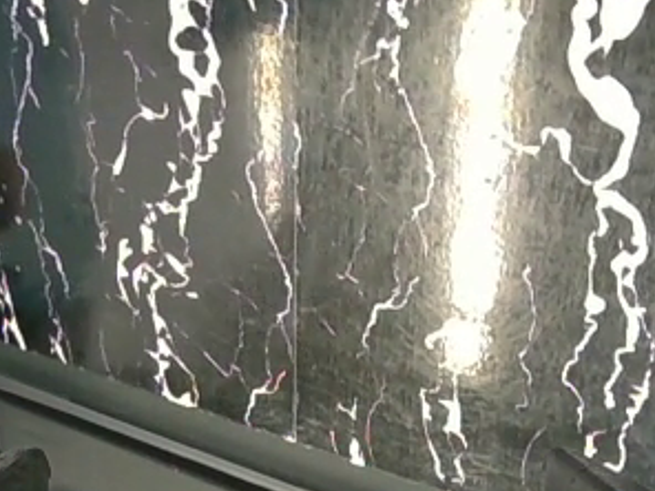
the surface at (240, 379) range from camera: 0.42m.
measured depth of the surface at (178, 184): 0.40m.
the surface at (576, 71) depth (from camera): 0.29m.
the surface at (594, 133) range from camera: 0.30m.
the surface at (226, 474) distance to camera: 0.44m.
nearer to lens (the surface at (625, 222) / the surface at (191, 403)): The surface at (625, 222).
